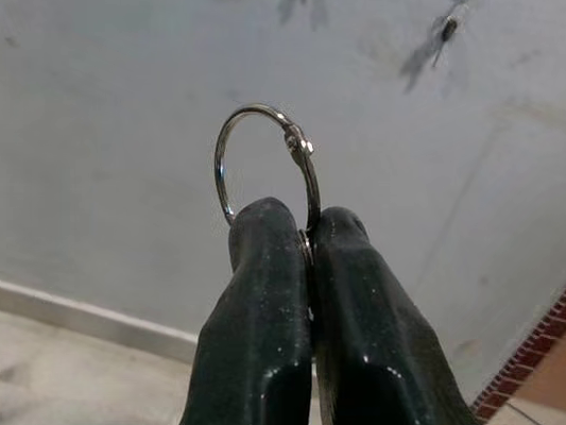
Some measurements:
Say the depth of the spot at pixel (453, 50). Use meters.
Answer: 0.750 m
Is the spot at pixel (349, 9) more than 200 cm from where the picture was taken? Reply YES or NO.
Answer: NO
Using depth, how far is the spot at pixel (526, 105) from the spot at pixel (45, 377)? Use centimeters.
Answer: 114.6 cm
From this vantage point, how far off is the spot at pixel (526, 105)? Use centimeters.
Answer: 79.4 cm
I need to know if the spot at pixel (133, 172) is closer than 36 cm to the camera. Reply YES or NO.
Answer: NO
